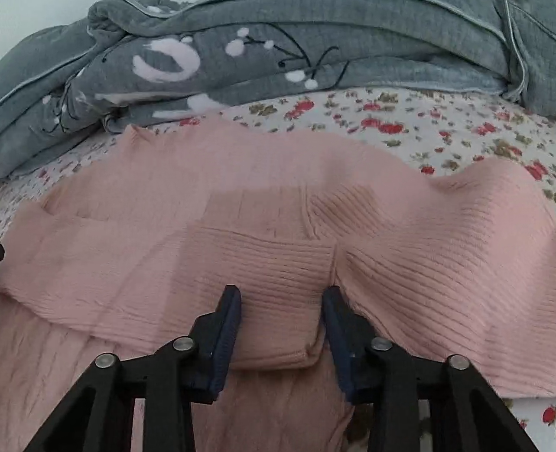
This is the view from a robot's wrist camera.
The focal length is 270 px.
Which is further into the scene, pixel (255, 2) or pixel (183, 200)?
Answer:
pixel (255, 2)
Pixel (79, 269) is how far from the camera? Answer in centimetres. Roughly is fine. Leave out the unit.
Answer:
15
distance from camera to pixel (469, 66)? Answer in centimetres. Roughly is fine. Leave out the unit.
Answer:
23
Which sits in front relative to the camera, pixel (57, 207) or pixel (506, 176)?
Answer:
pixel (506, 176)
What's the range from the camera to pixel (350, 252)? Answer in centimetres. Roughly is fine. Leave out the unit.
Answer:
12
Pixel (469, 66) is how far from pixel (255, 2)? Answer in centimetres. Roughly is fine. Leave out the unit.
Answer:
28
